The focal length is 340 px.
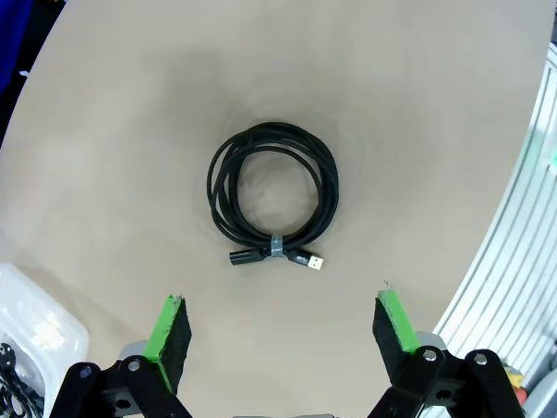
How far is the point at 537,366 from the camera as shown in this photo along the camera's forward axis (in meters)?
0.489

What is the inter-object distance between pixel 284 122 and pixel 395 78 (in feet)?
0.423

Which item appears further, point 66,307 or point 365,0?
point 66,307

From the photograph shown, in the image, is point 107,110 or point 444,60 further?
point 107,110

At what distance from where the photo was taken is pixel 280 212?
335mm

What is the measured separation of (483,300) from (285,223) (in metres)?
0.391

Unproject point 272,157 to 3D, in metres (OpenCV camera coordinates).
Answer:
(-0.006, -0.051, 0.331)

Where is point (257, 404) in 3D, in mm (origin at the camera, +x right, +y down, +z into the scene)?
(-26, 234, 354)

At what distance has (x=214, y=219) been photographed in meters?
0.315

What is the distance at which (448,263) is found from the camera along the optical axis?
1.083ft

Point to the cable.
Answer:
(273, 197)

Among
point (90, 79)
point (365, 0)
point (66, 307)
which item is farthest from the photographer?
point (66, 307)

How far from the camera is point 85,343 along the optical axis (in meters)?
0.340

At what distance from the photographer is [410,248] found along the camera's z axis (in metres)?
0.331

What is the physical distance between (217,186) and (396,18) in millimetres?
267

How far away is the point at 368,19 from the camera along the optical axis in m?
0.314

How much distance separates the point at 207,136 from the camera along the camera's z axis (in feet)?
1.089

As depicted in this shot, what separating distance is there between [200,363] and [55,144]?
1.035ft
